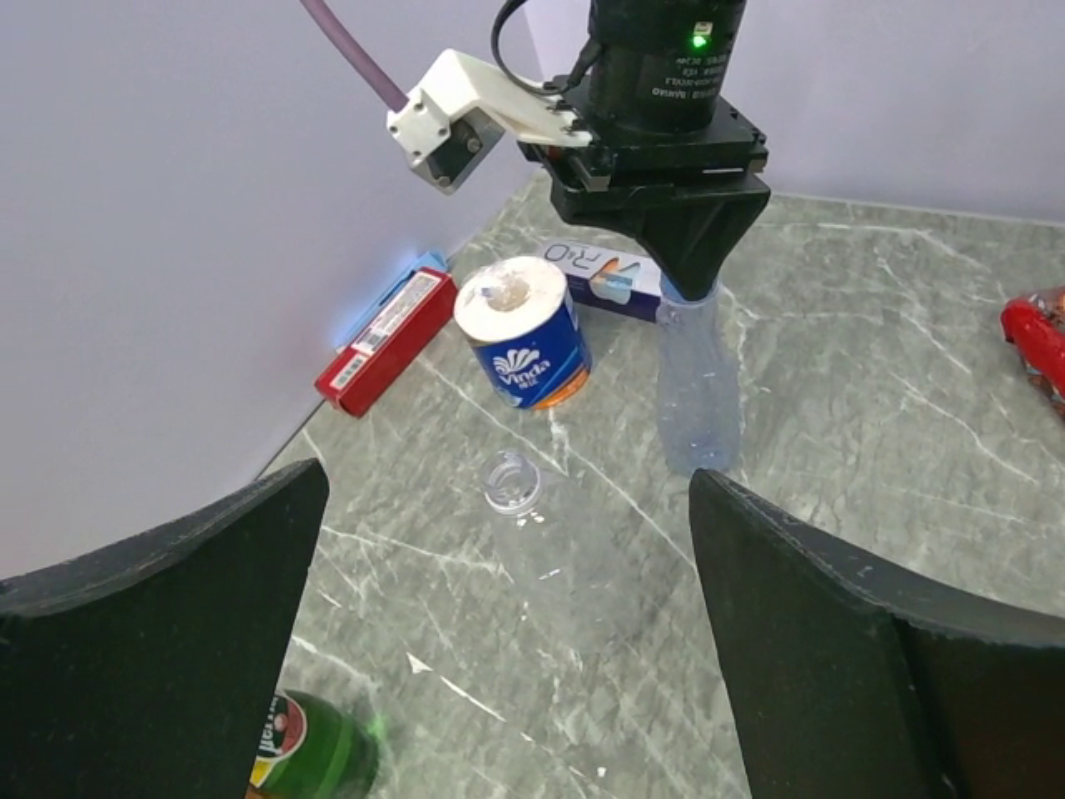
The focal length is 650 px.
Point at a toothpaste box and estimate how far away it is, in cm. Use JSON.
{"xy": [599, 275], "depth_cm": 66.1}
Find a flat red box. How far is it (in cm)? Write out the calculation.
Position in the image: (386, 342)
Endpoints: (332, 405), (448, 274)
Span in pixels = √((448 − 332)² + (405 − 274)²) = 175 px
Physical span ≈ 19.3 cm
Distance from the camera = focal length × physical span ÷ span in pixels = 650 × 19.3 ÷ 175 = 71.7 cm
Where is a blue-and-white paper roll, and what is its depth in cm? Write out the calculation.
Position in the image: (525, 333)
Endpoints: (491, 265), (566, 397)
Span in pixels = √((566 − 491)² + (397 − 265)²) = 152 px
Physical span ≈ 14.0 cm
Distance from the camera = focal length × physical span ÷ span in pixels = 650 × 14.0 ÷ 152 = 59.9 cm
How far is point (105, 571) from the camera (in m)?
0.084
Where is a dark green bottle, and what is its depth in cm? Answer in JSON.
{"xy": [308, 749], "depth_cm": 39.6}
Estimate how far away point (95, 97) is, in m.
0.481
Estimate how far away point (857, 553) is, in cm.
9.4
